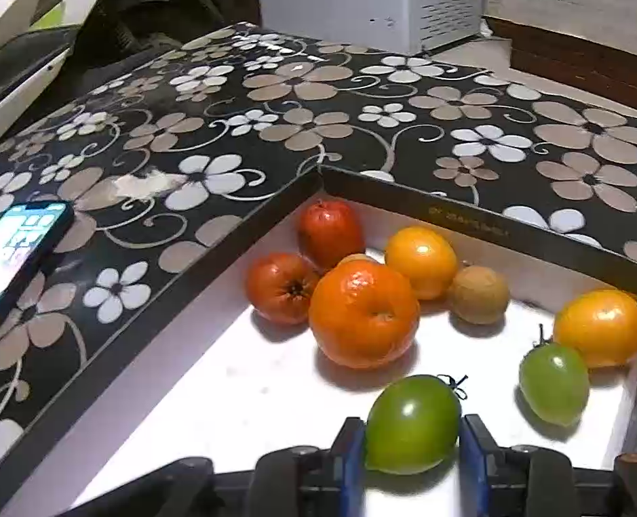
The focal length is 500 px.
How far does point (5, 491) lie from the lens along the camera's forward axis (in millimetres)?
139

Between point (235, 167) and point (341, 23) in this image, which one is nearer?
point (235, 167)

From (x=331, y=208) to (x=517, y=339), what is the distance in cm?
10.2

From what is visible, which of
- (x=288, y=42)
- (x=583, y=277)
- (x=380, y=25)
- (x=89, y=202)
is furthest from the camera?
(x=380, y=25)

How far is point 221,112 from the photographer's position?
425mm

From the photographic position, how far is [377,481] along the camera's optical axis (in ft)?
0.531

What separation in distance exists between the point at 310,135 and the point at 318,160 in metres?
0.042

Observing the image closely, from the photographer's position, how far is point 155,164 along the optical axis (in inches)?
14.44

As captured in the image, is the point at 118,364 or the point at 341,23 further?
the point at 341,23

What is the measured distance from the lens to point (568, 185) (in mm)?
291

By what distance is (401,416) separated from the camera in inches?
5.24

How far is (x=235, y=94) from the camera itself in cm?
45.2

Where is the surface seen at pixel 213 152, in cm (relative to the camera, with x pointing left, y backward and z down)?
(8.0, -36.9, -8.0)

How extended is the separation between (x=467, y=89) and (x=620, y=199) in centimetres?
18.9

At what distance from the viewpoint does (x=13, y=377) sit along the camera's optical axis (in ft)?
0.738

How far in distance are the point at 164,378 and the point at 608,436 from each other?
179 millimetres

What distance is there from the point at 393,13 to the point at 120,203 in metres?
1.593

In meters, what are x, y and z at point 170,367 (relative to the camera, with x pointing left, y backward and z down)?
(0.063, -0.202, 0.044)

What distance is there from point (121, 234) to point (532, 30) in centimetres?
167.9

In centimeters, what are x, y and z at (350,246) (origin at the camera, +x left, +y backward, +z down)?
(-1.4, -23.0, -0.5)

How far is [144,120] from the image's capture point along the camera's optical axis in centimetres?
44.0

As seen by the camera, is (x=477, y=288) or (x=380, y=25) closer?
(x=477, y=288)

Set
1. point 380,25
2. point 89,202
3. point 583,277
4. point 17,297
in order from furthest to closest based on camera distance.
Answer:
point 380,25, point 89,202, point 17,297, point 583,277
